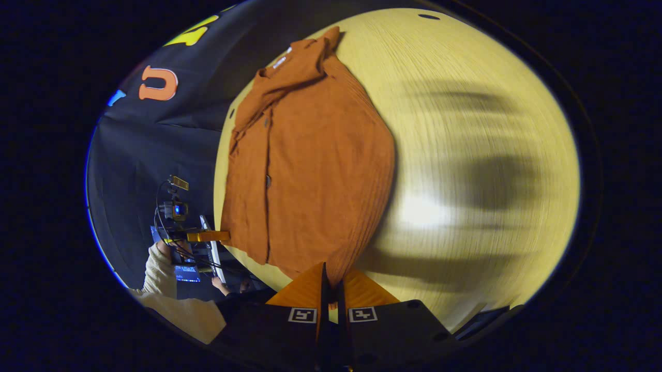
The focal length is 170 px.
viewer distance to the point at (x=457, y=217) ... 0.101 metres.
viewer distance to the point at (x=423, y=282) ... 0.109 metres.
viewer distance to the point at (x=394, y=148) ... 0.139 metres.
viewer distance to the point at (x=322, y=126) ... 0.191 metres.
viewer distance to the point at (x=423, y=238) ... 0.117 metres.
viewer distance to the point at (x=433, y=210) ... 0.115 metres.
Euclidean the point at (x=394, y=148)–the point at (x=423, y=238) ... 0.093 metres.
